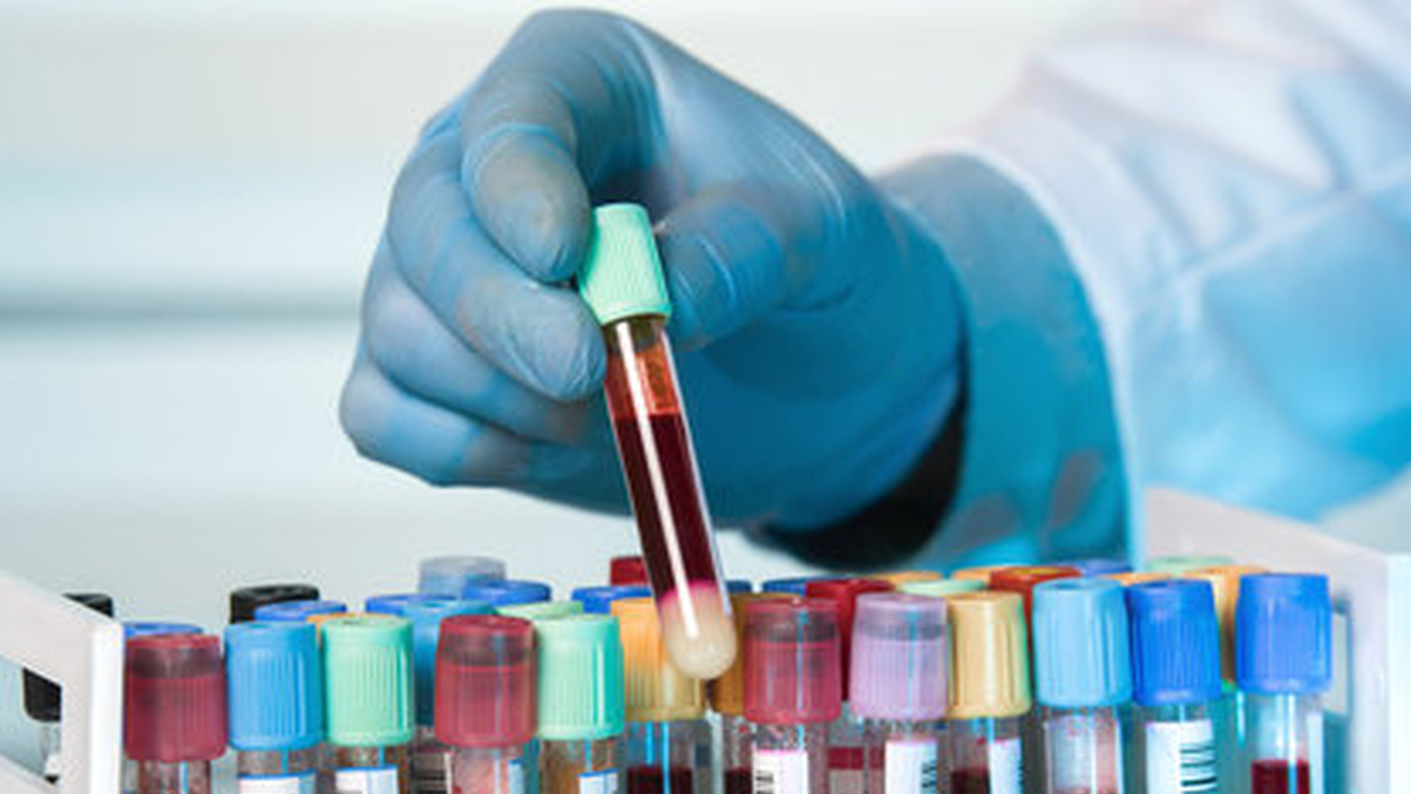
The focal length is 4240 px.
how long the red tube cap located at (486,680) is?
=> About 0.9 inches.
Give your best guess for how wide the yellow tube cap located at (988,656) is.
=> About 0.5 inches.
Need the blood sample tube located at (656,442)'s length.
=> About 3.4 inches.
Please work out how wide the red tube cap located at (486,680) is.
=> About 0.6 inches.
